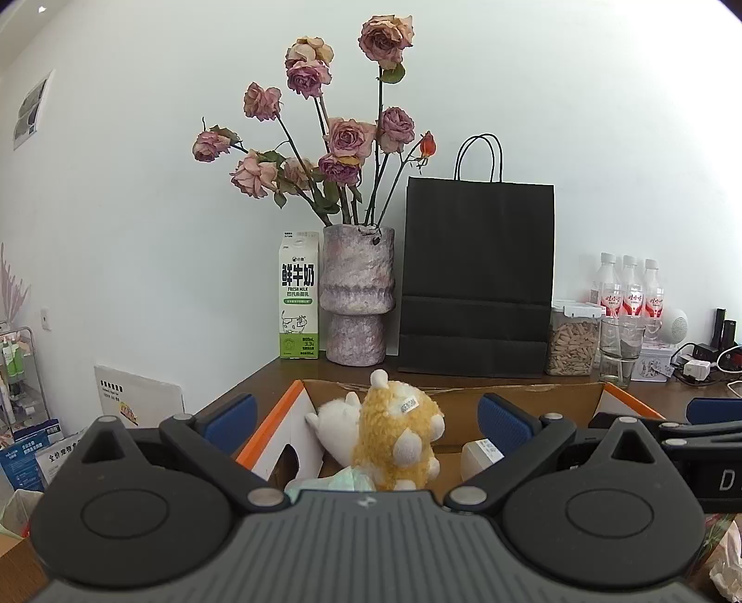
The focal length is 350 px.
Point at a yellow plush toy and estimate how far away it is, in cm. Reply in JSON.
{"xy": [400, 420], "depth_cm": 21.3}
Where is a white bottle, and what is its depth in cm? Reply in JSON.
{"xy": [606, 285], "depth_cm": 56.1}
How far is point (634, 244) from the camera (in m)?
0.572
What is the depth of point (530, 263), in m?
0.520
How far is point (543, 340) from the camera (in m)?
0.529
